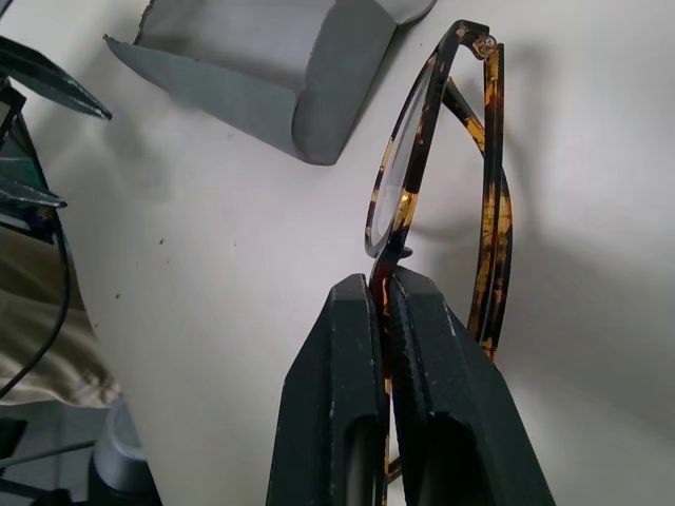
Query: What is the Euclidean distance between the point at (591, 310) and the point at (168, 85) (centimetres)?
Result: The distance is about 20.9 cm.
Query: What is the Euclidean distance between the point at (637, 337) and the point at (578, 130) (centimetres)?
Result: The distance is about 5.4 cm.
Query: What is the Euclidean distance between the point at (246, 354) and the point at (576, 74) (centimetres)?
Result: The distance is about 13.6 cm.
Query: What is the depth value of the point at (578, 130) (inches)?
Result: It's 4.3 in away.
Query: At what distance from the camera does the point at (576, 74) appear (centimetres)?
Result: Looks like 11.3 cm.
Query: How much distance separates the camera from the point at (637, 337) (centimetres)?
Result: I'd say 9.0 cm.
